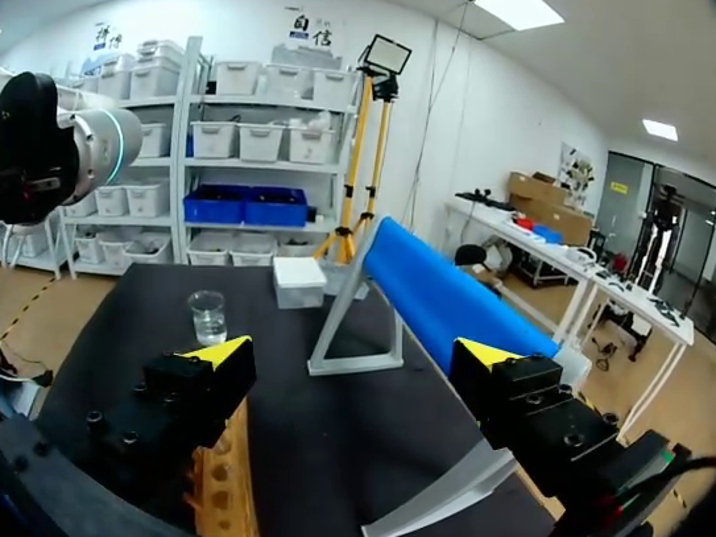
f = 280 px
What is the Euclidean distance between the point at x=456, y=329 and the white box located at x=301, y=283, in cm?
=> ~42.7cm
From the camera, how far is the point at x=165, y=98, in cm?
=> ~119.8cm
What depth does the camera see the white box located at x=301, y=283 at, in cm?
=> ~57.5cm
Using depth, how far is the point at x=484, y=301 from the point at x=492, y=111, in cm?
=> ~321.4cm
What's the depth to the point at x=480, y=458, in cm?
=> ~13.1cm
